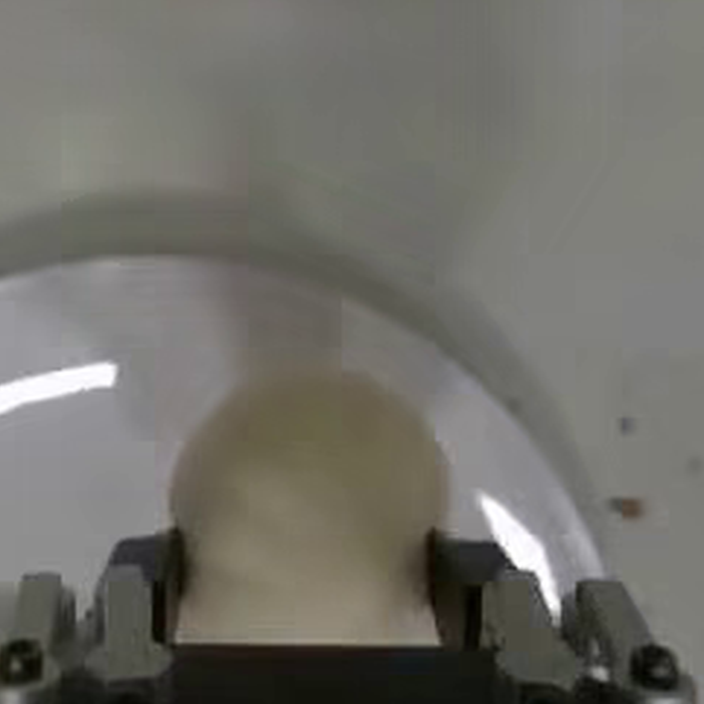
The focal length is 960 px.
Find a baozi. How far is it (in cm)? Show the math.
Pixel: (308, 506)
Edge pixels: (170, 506), (445, 506)
Apparent size = 445 - 170 = 275 px
Real size ≈ 6.5 cm
Distance from the camera = focal length * real size / apparent size = 960 * 6.5 / 275 = 22.7 cm
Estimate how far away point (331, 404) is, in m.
0.230
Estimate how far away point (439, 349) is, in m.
0.345
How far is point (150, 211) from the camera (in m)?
0.331
